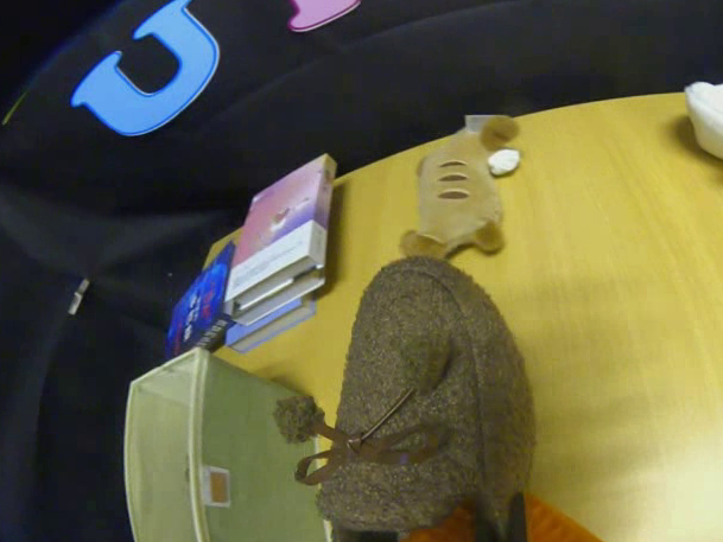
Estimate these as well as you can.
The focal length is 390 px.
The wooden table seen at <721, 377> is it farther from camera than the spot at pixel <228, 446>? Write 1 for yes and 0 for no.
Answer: 0
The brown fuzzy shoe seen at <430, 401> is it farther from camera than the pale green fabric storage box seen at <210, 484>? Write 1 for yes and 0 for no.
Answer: 0
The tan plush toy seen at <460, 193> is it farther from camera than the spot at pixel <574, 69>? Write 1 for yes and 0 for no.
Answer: 0
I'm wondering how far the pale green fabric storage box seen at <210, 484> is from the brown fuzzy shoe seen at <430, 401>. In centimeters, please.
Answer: A straight line from the brown fuzzy shoe seen at <430, 401> to the pale green fabric storage box seen at <210, 484> would be 27 centimeters long.
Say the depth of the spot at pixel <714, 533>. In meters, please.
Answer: Measured from the camera, the spot at pixel <714, 533> is 0.13 meters away.
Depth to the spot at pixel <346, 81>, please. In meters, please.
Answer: In camera coordinates, the spot at pixel <346, 81> has a depth of 0.59 meters.
